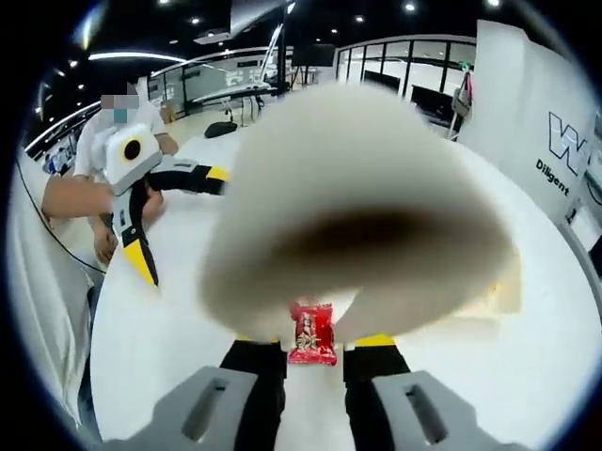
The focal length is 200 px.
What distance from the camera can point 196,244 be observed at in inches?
7.23

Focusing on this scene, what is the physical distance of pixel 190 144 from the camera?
1.361 feet

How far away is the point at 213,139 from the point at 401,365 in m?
0.572

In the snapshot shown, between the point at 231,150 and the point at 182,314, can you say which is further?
the point at 231,150

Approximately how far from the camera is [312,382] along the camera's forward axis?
0.359ft

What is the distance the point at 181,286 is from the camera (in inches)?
5.79

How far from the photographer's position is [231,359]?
0.211 ft

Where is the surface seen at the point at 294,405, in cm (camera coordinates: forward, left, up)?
(9.5, 1.1, -11.3)

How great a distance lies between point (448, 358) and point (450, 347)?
0.48 inches

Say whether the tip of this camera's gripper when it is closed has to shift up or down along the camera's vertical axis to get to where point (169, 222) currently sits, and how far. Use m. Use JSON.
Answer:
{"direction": "up", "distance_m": 0.071}

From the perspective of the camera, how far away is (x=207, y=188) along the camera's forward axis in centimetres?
22.1

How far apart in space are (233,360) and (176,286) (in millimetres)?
123

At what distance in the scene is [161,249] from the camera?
17.1cm

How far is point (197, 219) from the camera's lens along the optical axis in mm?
212

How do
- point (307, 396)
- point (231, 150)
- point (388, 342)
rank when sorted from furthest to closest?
1. point (231, 150)
2. point (307, 396)
3. point (388, 342)

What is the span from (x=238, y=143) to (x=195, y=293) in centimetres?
39.3

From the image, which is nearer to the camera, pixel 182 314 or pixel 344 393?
pixel 344 393

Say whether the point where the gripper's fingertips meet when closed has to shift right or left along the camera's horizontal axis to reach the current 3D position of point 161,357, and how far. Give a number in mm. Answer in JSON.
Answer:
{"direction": "left", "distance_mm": 126}

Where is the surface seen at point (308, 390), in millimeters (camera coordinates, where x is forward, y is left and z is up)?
(105, 2, -106)

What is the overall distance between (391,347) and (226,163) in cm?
36.9

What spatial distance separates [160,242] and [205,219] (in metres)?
0.063

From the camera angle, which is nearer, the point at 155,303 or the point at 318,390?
the point at 318,390

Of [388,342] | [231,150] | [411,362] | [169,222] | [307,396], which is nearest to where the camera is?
[388,342]

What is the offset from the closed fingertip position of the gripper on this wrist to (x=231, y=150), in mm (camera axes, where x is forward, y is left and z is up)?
(252, 185, 239)

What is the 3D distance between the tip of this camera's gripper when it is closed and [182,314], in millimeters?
118

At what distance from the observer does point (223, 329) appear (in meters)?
0.129

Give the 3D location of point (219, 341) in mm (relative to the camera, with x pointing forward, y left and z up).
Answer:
(121, 68, -79)
